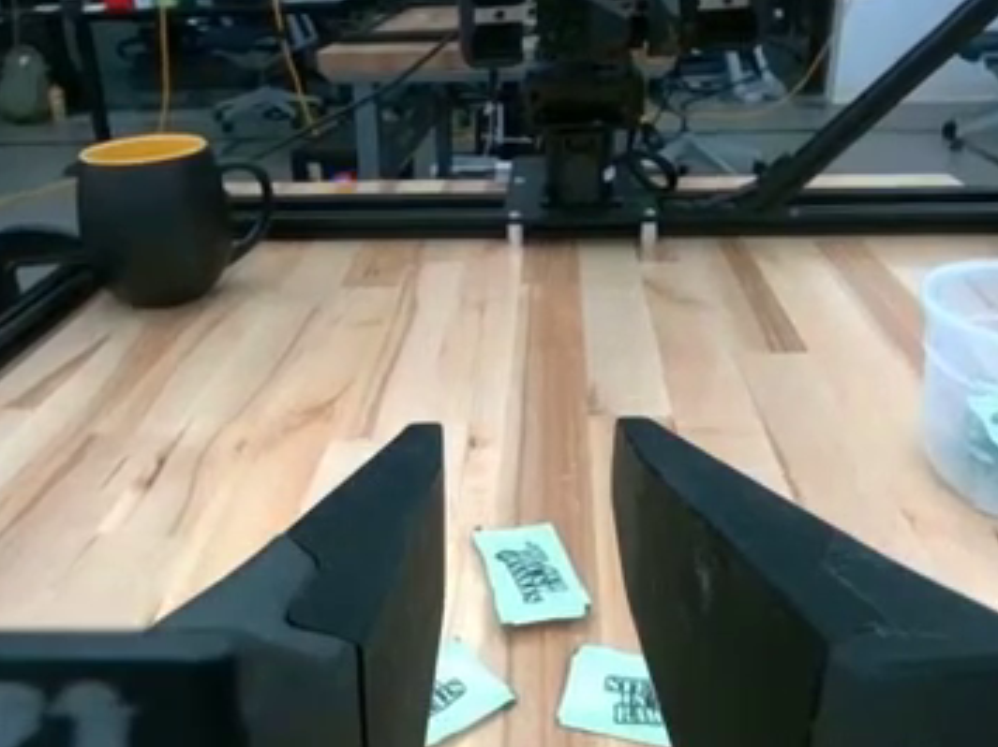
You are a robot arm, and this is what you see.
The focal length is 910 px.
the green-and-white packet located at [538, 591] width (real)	0.033 meters
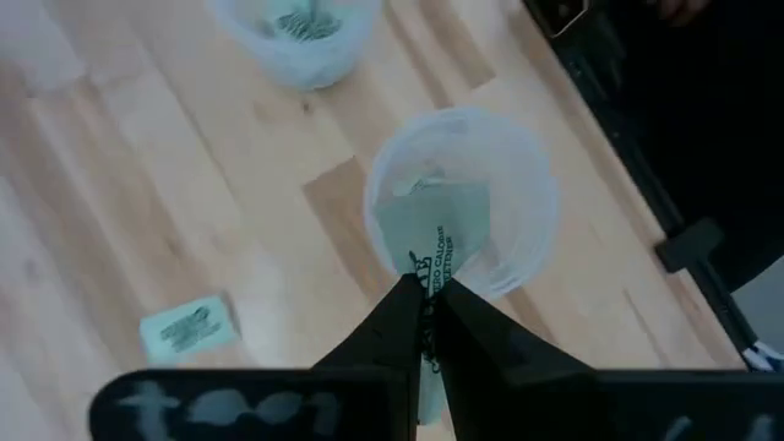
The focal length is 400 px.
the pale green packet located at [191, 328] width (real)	0.034 meters
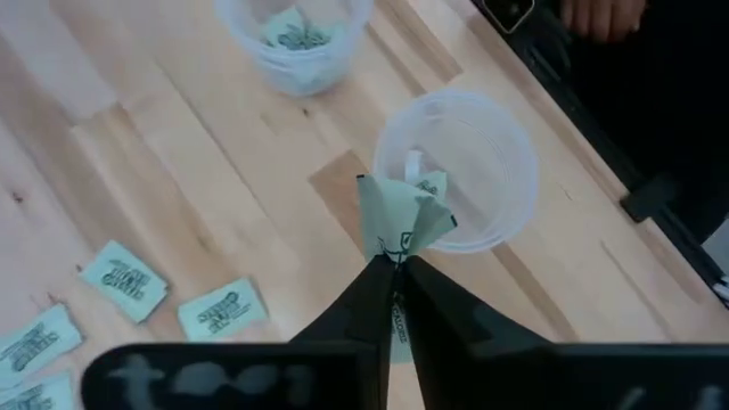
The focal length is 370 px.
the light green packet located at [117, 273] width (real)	0.035 meters
